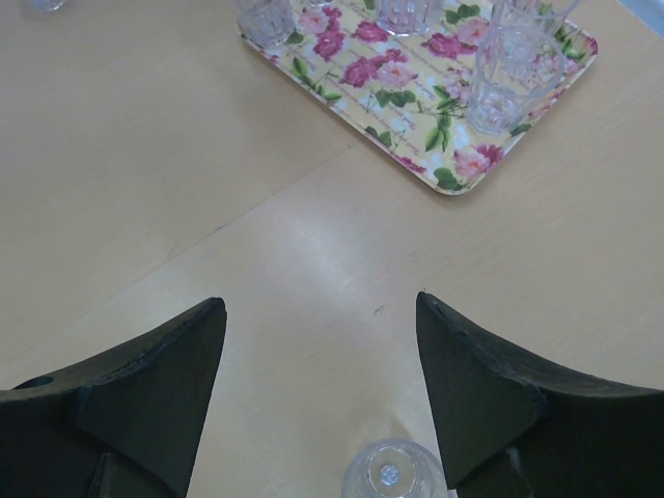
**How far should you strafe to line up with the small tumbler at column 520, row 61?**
Looks like 17.9 centimeters right.

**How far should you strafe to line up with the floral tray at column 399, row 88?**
Looks like 6.9 centimeters right.

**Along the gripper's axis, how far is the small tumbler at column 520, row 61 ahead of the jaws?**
29.4 centimeters.

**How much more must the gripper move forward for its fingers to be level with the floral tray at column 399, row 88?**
Approximately 28.4 centimeters.

